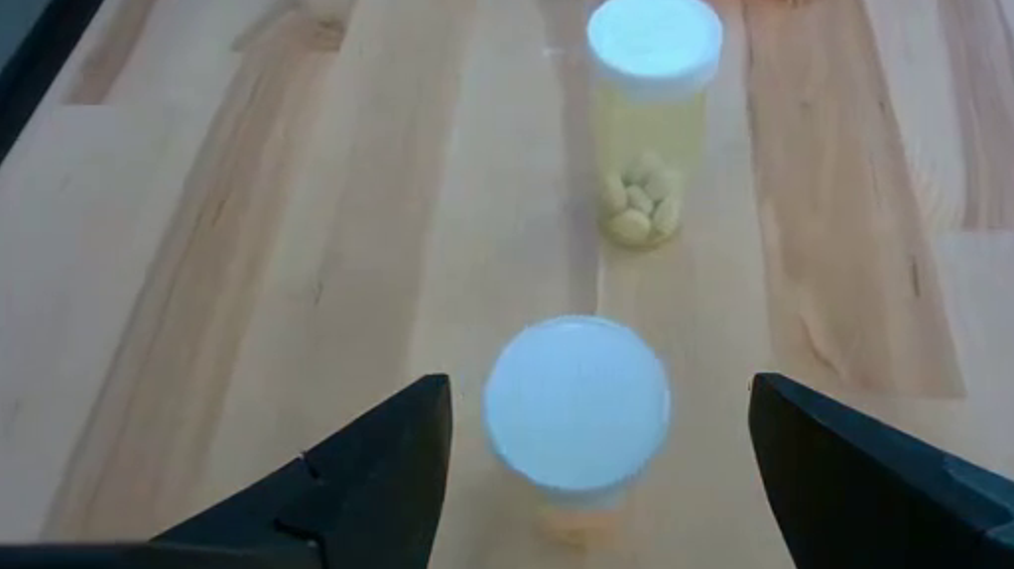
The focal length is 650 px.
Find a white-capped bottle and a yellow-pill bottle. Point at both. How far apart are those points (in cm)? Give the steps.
White-capped bottle: at (576, 409), depth ≈ 9.1 cm
Yellow-pill bottle: at (653, 94), depth ≈ 12.9 cm
Offset across the image ≈ 5.9 cm
Depth offset = 12.9 - 9.1 = 3.8 cm
Total distance = √(offset across the image² + depth offset²) = √(5.9² + 3.8²) = 7.0 cm
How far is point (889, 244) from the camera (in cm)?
16.9
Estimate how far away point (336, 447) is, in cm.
7.7
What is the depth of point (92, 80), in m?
0.21
